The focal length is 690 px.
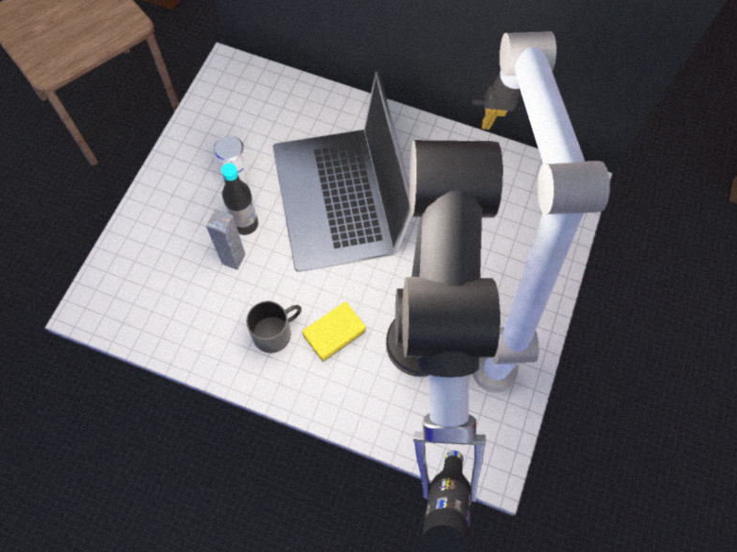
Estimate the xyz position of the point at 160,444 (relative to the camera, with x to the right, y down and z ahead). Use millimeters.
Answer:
(-672, 545, 2220)

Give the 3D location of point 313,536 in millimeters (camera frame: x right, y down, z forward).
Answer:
(-170, 805, 2125)

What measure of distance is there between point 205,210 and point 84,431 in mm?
1078

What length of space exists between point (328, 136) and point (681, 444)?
5.127 ft

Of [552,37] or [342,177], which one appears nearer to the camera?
[552,37]

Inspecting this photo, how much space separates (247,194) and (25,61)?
129.2 cm

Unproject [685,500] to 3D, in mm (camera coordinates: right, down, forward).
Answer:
(1011, 717, 2196)

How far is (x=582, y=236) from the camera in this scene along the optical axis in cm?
157.1

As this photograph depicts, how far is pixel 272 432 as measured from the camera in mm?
2244

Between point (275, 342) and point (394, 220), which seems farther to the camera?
point (394, 220)

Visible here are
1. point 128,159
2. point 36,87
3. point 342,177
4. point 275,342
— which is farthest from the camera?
point 128,159

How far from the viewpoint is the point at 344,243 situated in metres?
1.53

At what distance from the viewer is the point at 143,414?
2.26 m

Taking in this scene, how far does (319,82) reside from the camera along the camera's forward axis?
171.9cm

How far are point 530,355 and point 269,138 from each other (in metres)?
0.82

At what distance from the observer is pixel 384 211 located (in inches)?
61.35

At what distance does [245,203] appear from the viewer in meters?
1.43

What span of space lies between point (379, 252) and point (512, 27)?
1.797 feet

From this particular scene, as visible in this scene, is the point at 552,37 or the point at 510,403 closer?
the point at 552,37

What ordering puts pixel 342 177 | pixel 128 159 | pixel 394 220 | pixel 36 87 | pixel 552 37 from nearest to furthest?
pixel 552 37 → pixel 394 220 → pixel 342 177 → pixel 36 87 → pixel 128 159

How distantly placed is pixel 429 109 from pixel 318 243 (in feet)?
1.65

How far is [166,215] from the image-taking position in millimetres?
1564

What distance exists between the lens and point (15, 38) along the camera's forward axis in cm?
226.4
